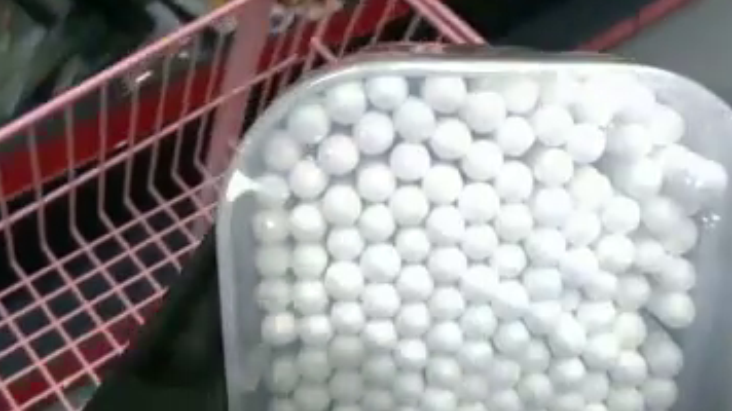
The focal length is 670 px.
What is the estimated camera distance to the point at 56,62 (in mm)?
719

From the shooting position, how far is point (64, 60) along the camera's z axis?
723 mm

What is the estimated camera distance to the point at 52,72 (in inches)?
28.21

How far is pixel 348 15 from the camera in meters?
0.911

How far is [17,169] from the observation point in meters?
0.703

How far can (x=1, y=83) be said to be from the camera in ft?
2.243

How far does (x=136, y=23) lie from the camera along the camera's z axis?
2.517 ft
